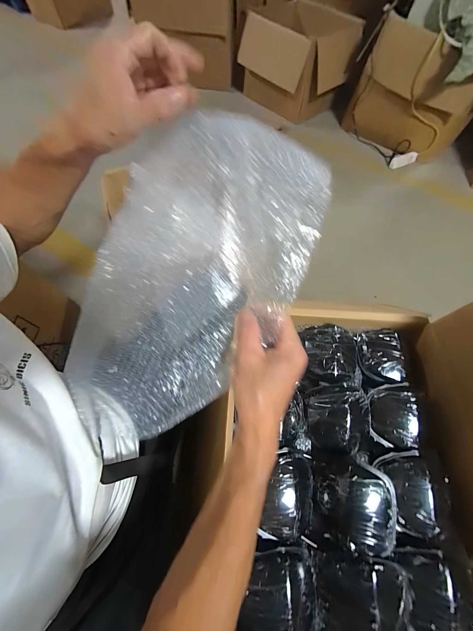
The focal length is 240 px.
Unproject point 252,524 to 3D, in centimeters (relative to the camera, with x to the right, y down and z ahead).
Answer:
(1.4, 18.9, 21.8)

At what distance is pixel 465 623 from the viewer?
34.7 cm

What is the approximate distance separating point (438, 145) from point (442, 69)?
342 mm

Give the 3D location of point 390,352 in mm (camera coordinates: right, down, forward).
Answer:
(329, 79, 518)

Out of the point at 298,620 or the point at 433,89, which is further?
the point at 433,89

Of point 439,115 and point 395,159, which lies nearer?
point 439,115

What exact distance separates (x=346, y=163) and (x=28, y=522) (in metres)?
2.086

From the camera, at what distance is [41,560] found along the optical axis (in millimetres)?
235

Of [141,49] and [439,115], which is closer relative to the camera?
[141,49]

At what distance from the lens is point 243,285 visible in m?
0.296

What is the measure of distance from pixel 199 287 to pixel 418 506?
0.492 m

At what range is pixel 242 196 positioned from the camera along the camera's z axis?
0.921 ft

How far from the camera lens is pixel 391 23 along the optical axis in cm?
117.7

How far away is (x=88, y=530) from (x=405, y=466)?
49.3 cm

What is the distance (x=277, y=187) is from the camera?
267mm

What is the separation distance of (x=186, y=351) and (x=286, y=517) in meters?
0.305

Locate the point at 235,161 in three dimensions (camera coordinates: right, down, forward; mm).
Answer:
(-1, -175, 275)

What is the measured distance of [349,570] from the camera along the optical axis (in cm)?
34.3

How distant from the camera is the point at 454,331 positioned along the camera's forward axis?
0.460m

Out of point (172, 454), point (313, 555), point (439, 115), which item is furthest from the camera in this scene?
point (439, 115)

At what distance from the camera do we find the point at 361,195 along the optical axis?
1.634 meters

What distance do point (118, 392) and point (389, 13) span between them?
202.1 centimetres

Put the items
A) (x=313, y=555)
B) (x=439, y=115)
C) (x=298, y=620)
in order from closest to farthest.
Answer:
(x=298, y=620) → (x=313, y=555) → (x=439, y=115)
